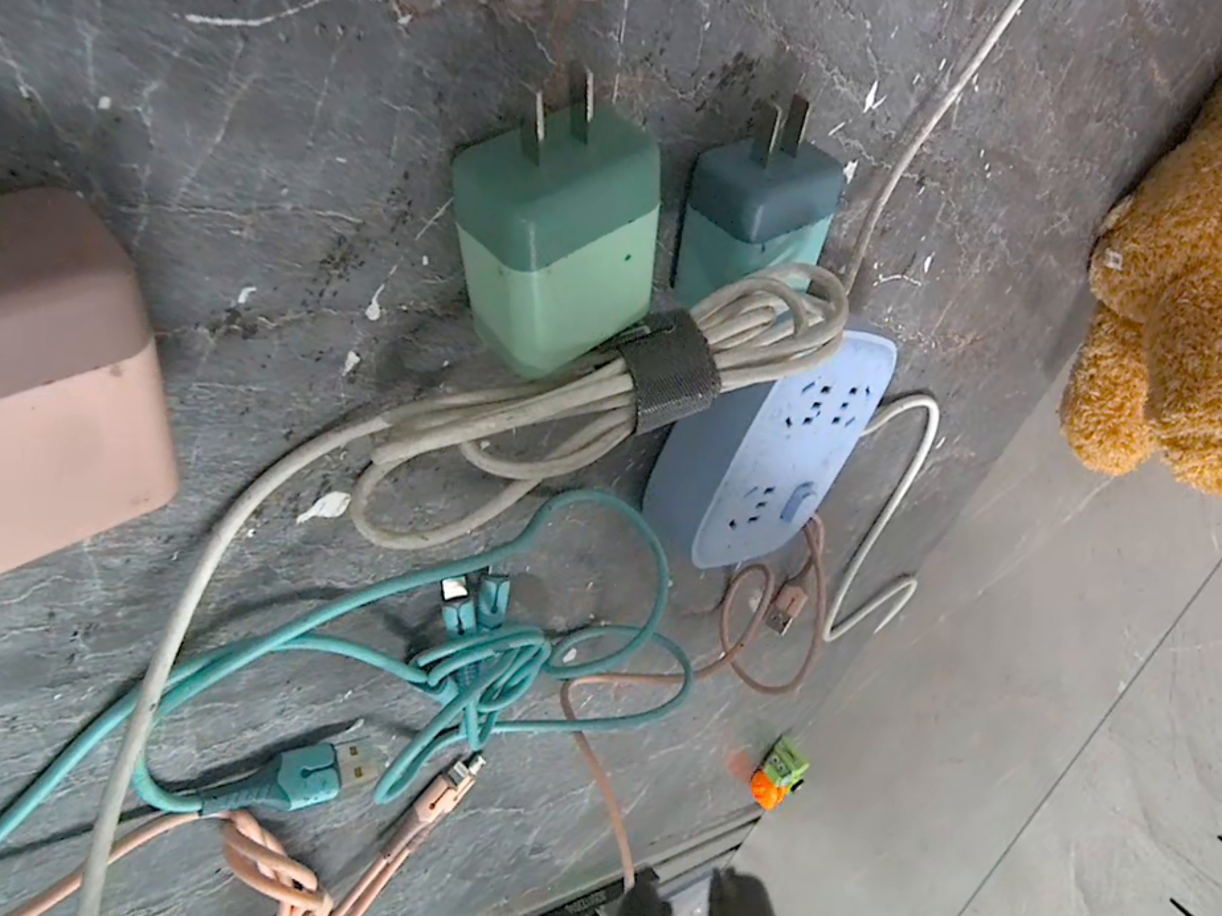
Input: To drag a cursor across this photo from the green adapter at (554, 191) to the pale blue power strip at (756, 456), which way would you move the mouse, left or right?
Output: right
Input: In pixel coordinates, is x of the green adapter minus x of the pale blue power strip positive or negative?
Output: negative
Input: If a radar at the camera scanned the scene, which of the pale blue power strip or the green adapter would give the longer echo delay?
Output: the pale blue power strip
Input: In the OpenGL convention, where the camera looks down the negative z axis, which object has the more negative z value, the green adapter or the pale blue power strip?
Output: the pale blue power strip
